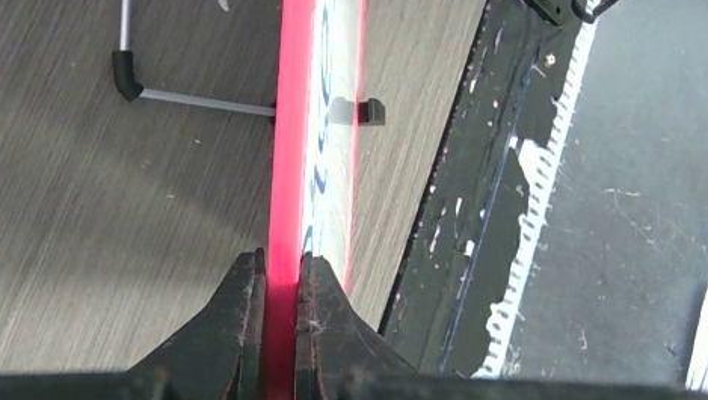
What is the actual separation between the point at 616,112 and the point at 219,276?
42.5cm

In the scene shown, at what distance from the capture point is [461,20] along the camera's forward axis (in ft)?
1.622

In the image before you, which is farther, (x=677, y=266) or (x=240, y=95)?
(x=677, y=266)

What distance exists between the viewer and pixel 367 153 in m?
0.439

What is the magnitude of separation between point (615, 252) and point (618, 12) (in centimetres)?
22.1

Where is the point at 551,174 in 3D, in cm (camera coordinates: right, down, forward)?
(16.3, -2.2, 56.4)

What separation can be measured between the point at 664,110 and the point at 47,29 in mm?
592

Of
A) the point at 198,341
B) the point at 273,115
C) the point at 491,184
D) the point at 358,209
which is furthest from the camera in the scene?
the point at 491,184

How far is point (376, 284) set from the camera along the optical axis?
44.6cm

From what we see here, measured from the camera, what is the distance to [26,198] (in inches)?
11.90

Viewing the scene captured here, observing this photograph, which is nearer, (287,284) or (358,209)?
(287,284)

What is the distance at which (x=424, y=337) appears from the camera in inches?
18.69

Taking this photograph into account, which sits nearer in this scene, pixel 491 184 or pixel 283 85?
pixel 283 85

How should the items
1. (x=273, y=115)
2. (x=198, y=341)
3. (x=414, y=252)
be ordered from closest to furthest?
(x=198, y=341) < (x=273, y=115) < (x=414, y=252)

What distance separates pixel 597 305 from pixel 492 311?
142 millimetres

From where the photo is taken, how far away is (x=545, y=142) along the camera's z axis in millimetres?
556

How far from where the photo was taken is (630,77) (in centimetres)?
63.8

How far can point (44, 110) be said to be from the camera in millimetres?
307

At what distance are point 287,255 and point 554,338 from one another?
49.2cm

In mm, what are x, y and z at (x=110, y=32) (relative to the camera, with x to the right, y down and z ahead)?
(-127, -88, 328)

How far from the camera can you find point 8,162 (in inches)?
11.68

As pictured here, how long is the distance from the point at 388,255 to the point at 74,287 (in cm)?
21.2

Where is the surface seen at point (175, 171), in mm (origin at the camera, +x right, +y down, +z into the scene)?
(-99, -16, 352)
